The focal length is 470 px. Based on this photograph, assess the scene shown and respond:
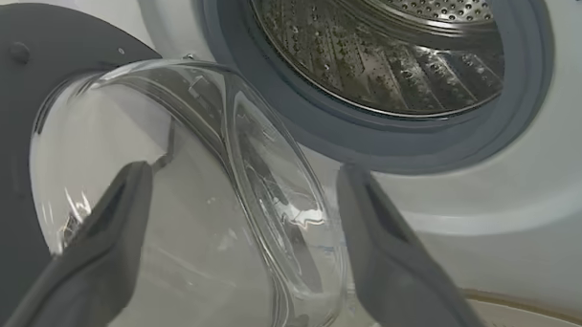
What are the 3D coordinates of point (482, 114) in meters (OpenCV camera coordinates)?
(0.168, -0.044, 0.435)

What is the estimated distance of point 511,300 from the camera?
0.541 metres

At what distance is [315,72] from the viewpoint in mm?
613

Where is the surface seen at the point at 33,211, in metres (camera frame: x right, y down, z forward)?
(-0.137, 0.027, 0.240)

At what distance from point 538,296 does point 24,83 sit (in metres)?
0.546

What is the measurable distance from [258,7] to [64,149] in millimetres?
351

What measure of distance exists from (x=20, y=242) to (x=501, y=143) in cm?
38.1

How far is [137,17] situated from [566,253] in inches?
19.25

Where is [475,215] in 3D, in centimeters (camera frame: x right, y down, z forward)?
(18.8, 5.2, 52.2)

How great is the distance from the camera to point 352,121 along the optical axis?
0.566 m

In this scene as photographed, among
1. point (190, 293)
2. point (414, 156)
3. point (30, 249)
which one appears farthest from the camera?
point (414, 156)

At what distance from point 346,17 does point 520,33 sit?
1.359 feet

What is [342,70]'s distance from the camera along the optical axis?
65.9cm

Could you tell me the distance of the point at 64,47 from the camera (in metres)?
0.298

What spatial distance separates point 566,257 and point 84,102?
45.2cm

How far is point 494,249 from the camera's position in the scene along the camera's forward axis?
52.8cm

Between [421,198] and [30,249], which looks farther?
[421,198]

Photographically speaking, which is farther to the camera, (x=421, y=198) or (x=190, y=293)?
(x=421, y=198)

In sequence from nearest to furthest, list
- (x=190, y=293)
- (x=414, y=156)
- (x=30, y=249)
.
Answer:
(x=30, y=249)
(x=190, y=293)
(x=414, y=156)

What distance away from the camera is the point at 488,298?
0.557 meters

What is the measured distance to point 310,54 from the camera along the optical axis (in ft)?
2.098

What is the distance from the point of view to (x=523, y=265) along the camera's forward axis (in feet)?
1.723
